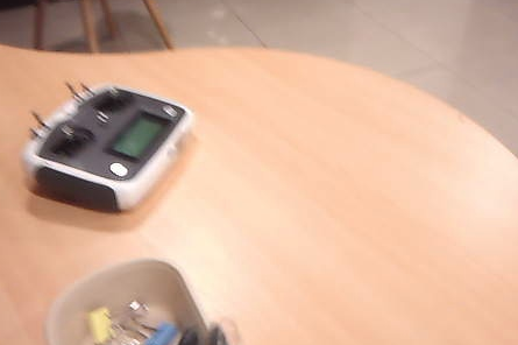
Tell me the sideways offset of the tray at pixel <69, 322> relative to the end effector. [cm]
Answer: 14.3 centimeters to the left, roughly.
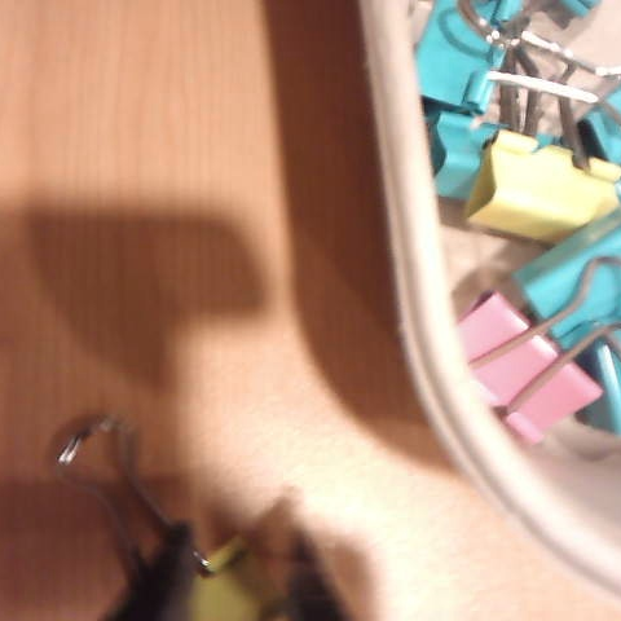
Tell me the sideways offset of the stray yellow clip at pixel <220, 593> relative to the end effector. [cm]
Answer: 0.3 centimeters to the left, roughly.
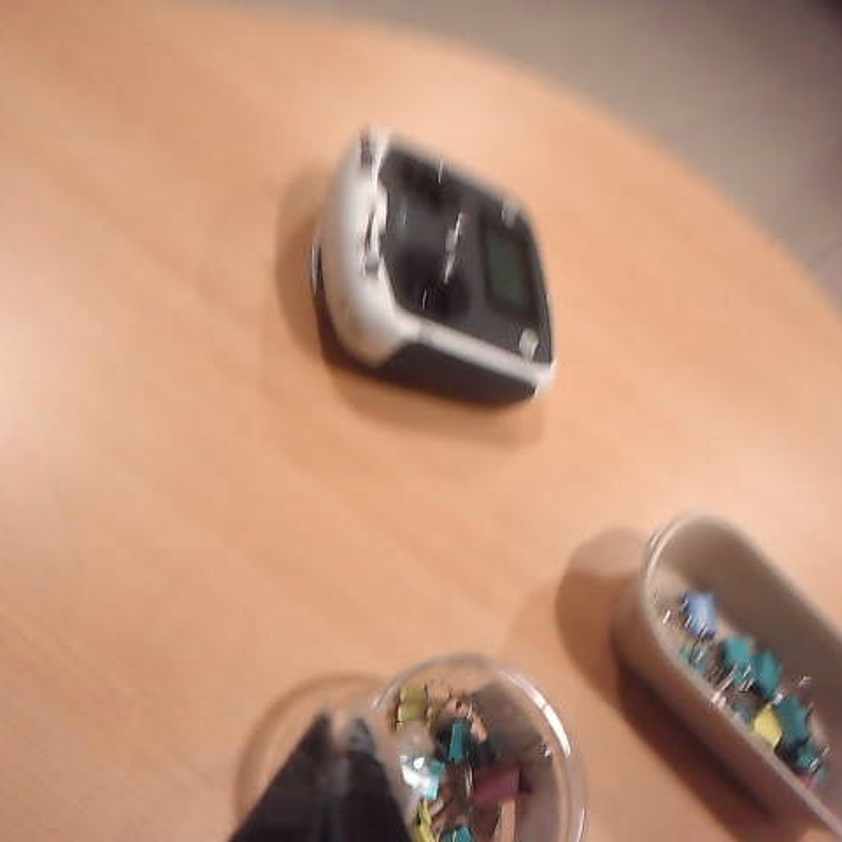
Tell me the sideways offset of the jar at pixel <483, 760> relative to the end effector. [cm]
Answer: 4.0 centimeters to the right, roughly.
